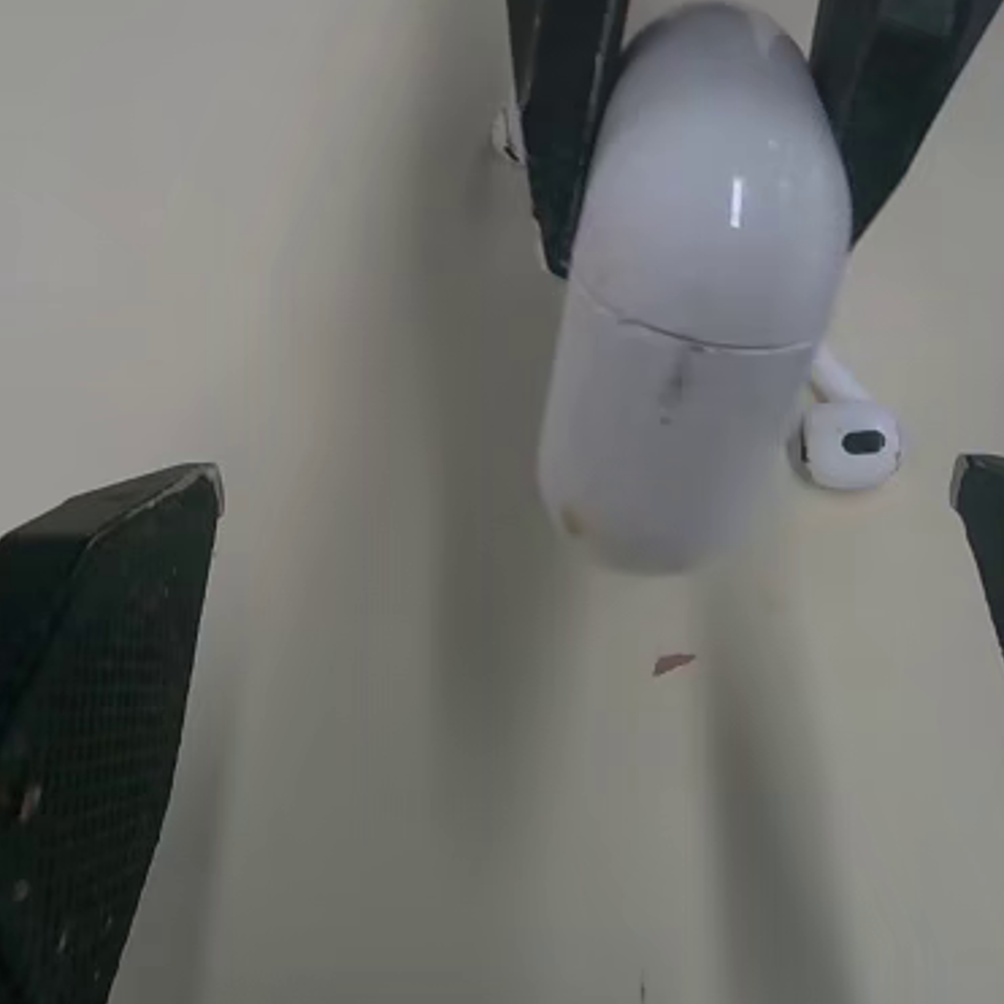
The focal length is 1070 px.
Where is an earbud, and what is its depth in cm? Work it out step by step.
Position in the image: (848, 437)
Edges: (801, 467), (870, 398)
Apparent size = √((870 - 801)² + (467 - 398)²) = 98 px
Real size ≈ 1.7 cm
Depth = focal length · real size / apparent size = 1070 · 1.7 / 98 = 18.6 cm
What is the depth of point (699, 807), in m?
0.15
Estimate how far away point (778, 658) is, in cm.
16.3
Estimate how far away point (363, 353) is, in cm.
19.6
